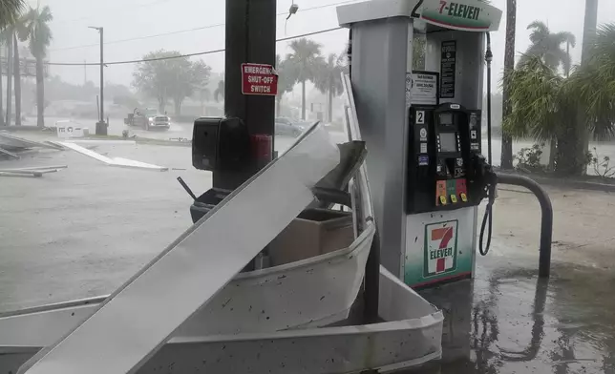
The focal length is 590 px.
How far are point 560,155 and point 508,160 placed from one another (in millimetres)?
1506

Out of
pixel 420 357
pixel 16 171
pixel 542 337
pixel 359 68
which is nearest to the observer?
pixel 420 357

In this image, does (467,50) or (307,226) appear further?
(467,50)

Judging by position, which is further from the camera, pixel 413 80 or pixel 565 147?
pixel 565 147

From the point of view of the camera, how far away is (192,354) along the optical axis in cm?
250

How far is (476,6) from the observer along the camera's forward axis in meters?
4.45

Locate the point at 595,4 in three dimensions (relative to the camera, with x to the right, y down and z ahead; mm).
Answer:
(7135, -4532, 14617)

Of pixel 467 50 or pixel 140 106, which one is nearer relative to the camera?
pixel 467 50

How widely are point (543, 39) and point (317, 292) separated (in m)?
17.1

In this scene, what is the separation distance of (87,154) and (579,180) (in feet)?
40.7

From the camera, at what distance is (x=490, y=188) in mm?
4582

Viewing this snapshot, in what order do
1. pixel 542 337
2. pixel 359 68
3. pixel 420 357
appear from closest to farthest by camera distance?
pixel 420 357 → pixel 542 337 → pixel 359 68

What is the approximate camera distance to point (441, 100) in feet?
16.0

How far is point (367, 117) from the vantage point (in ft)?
14.3

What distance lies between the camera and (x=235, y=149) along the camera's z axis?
3.22 m

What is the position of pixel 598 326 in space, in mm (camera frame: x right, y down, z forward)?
(1935, 931, 3924)

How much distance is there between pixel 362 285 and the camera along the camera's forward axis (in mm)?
3189

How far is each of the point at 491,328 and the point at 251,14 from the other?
2.48 metres

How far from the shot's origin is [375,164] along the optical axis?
4.34m

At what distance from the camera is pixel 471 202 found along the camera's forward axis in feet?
15.3

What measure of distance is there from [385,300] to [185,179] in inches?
343

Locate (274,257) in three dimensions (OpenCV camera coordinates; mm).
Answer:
(-196, 417, 3508)

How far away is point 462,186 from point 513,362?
1625 mm
